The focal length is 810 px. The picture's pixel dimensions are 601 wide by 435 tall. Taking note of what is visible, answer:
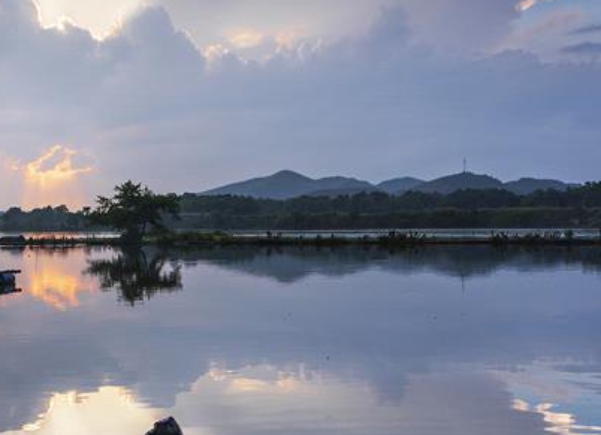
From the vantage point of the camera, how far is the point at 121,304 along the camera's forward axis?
104 ft

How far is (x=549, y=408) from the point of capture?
1450cm

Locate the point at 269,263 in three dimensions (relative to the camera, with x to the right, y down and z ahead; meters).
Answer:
(-2.17, 3.26, 55.72)

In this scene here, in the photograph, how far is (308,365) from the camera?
724 inches

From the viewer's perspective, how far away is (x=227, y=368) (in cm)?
1799

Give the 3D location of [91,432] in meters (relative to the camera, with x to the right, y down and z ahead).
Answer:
(-3.29, 3.40, 12.28)

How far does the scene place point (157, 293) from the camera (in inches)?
1420

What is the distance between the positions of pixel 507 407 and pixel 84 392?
312 inches

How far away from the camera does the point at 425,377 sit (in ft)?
56.4

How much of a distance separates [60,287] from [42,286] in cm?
193

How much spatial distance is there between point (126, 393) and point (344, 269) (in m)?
34.7

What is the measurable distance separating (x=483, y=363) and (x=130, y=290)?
22303 millimetres

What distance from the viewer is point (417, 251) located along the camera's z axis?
68.2m

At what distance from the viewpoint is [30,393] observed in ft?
49.8

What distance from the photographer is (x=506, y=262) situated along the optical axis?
2219 inches

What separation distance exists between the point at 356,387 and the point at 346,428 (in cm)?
314

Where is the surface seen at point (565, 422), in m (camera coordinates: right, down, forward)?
(4.31, 3.37, 13.50)

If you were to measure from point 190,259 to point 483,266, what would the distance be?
22.6m
